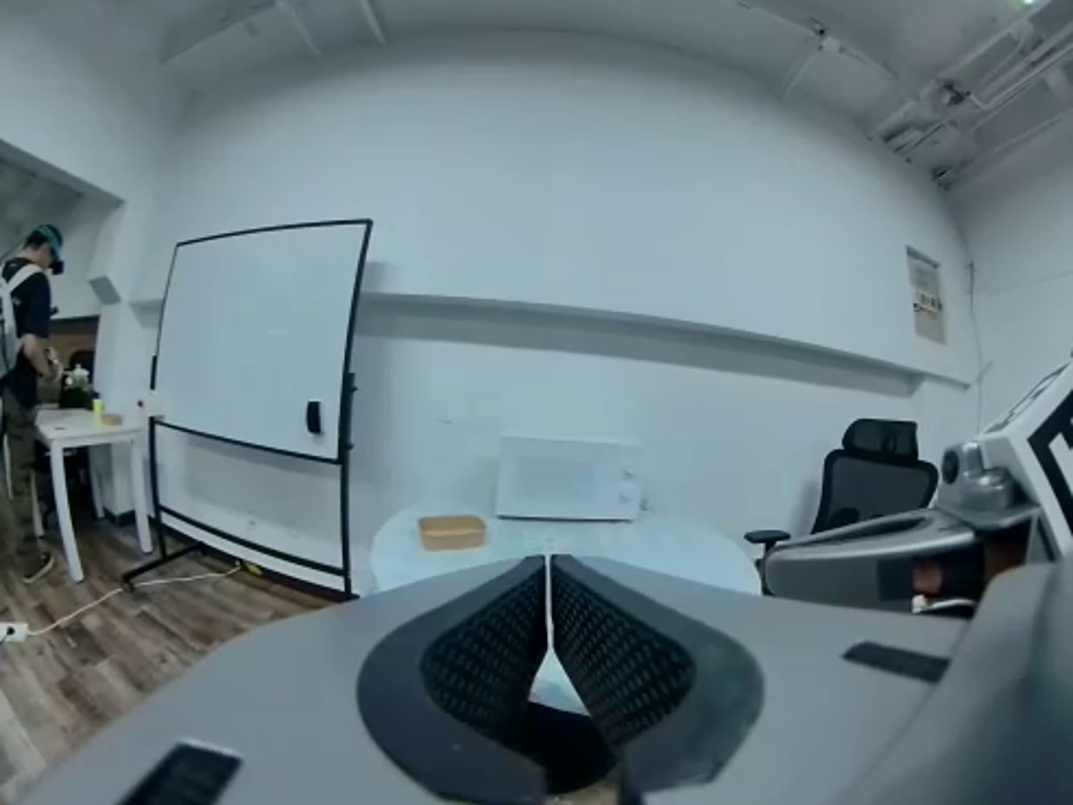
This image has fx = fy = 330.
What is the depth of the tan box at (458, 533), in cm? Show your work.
Physical size ~ 15.9 cm
Opposite edges: (419, 533), (485, 533)
Apparent size = 485 - 419 = 66 px
Distance from the camera = focal length * physical size / apparent size = 330 * 15.9 / 66 = 79.5 cm
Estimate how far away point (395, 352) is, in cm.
134.9
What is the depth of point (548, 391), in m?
1.339
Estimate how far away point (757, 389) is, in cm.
132.8
